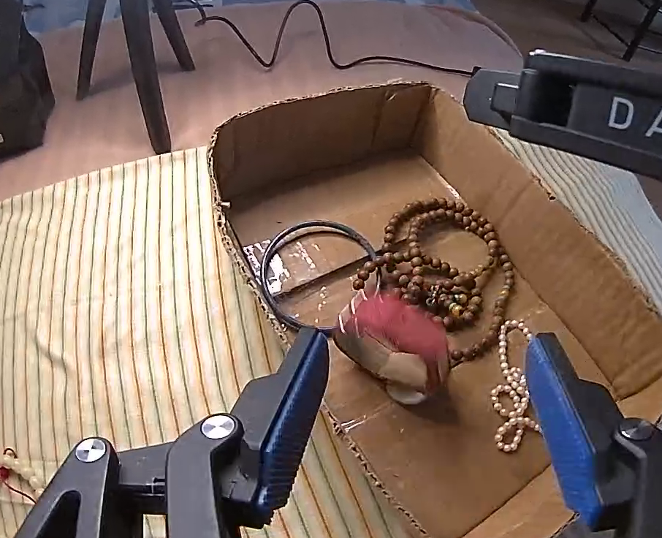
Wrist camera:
1. I'd like the distance from the camera to the spot at (185, 224). Roughly is fine.
28 cm.
2. Let me check the distance from the spot at (400, 96) to the spot at (452, 408). Roughly is fine.
21 cm.
3. Give me the range from the camera to the spot at (147, 313). Roughly is fine.
25 cm.
